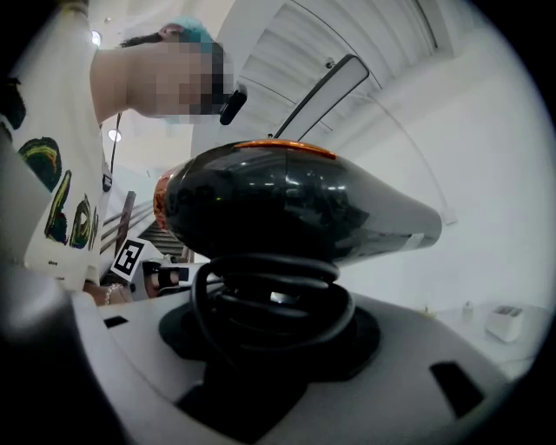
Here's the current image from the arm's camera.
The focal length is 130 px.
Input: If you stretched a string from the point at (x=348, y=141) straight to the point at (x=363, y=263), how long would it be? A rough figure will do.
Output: around 117 centimetres
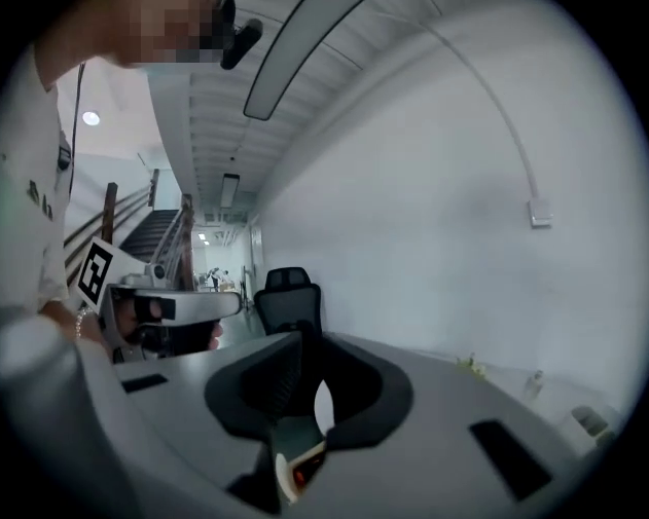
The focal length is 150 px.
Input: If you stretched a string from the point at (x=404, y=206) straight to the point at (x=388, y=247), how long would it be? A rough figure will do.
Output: around 23 centimetres
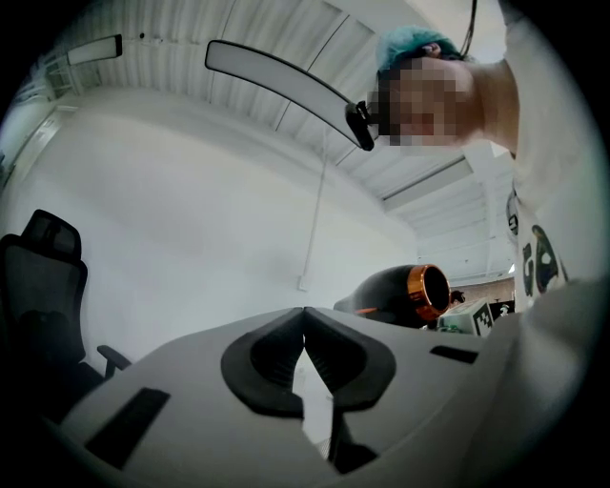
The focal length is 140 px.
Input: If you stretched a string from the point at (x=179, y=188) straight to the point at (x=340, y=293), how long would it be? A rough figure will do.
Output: around 131 centimetres
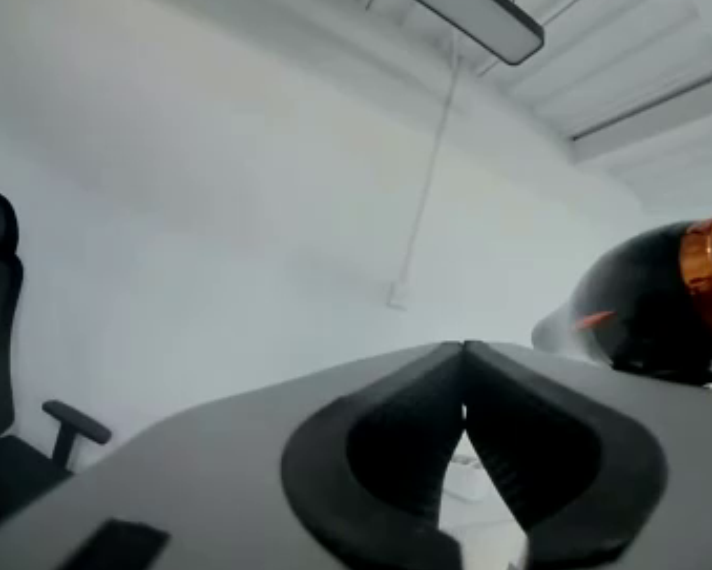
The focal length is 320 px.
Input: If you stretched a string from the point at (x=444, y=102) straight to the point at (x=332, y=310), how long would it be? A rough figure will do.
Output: around 108 centimetres
